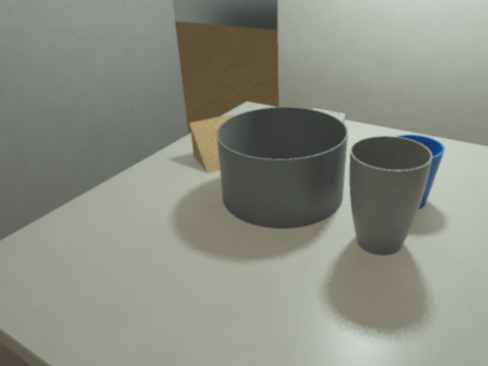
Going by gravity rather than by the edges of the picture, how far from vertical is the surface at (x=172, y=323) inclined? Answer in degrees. 90 degrees
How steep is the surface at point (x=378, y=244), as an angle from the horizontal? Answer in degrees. 77 degrees
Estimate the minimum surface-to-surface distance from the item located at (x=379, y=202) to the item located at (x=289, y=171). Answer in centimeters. 3.8 cm
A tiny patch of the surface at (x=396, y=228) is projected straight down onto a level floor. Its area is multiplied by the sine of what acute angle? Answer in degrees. 10 degrees
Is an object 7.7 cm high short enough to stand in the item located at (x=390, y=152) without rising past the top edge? yes
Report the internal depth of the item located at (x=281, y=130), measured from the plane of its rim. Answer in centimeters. 10.7 cm
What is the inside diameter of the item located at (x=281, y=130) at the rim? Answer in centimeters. 19.2 cm
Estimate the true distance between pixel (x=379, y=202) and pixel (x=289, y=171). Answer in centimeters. 12.8 cm
